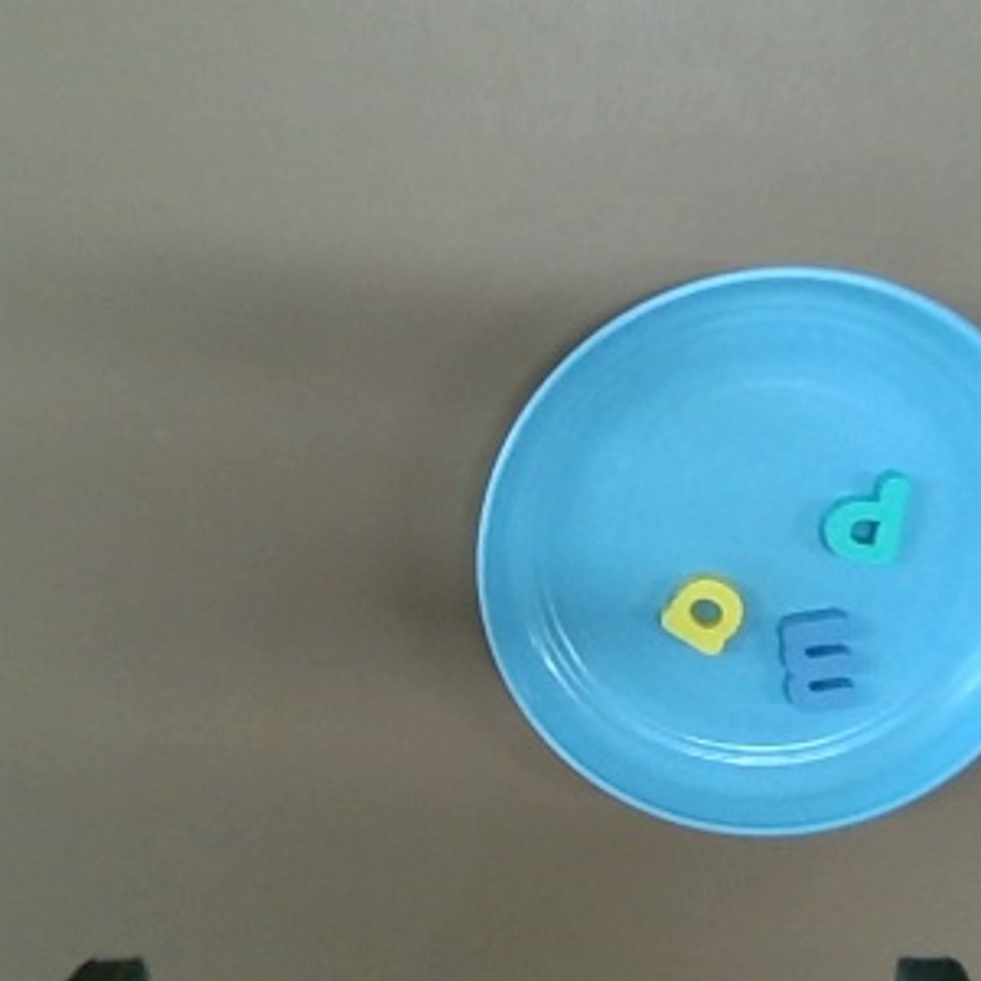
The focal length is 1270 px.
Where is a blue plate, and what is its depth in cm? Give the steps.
Position in the image: (780, 519)
Edges: (778, 272), (778, 832)
Span in pixels = 832 - 272 = 560 px
True span ≈ 19.4 cm
Distance from the camera = focal length · true span / span in pixels = 1270 · 19.4 / 560 = 44.0 cm
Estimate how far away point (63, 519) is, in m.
0.430
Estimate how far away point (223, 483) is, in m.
0.427
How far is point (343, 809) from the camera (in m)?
0.465
